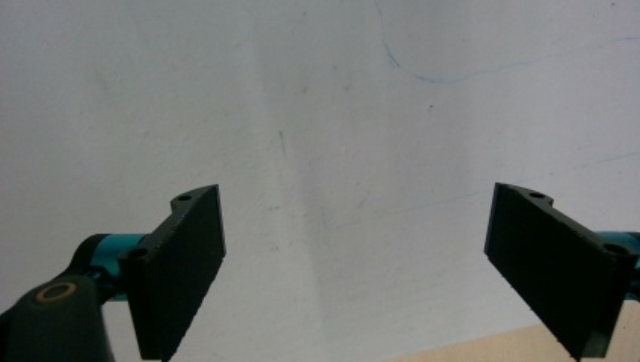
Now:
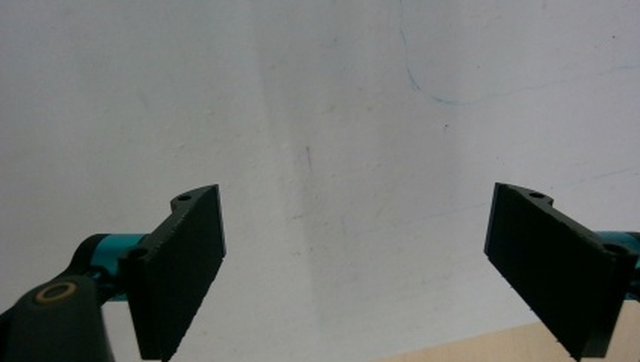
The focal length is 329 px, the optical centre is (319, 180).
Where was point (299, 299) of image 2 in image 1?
[280, 298]
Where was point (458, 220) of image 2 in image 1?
[449, 211]
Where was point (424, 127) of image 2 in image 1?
[407, 108]
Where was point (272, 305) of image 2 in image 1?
[251, 305]
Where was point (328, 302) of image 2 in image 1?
[311, 302]
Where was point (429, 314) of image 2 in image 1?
[423, 315]
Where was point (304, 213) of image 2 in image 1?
[280, 204]
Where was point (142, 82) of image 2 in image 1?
[100, 64]
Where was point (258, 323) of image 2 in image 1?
[237, 325]
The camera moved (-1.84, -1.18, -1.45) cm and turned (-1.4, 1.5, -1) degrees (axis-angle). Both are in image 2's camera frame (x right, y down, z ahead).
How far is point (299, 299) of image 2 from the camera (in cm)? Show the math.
In image 1: (280, 298)
Lens distortion: small
Without the rotation = (280, 298) rotated by (1.4, -1.5, 1) degrees = (270, 289)
Parallax in x = 270 - 299 = -29 px
Pixels from centre = 270 - 319 = -49 px
Depth = (focal length · move right - pixels from centre · move ahead) / parallax = (329 · (-1.84) - (-49) · (-1.45)) / (-29) = (-605.36 - 71.05) / (-29) = -676.41 / (-29) = 23.3 cm
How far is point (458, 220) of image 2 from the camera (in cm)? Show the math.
In image 1: (449, 211)
Lens distortion: small
Without the rotation = (449, 211) rotated by (1.4, -1.5, 1) degrees = (438, 205)
Parallax in x = 438 - 458 = -20 px
Pixels from centre = 438 - 319 = 119 px
Depth = (focal length · move right - pixels from centre · move ahead) / parallax = (329 · (-1.84) - 119 · (-1.45)) / (-20) = (-605.36 - (-172.55)) / (-20) = -432.81 / (-20) = 21.6 cm
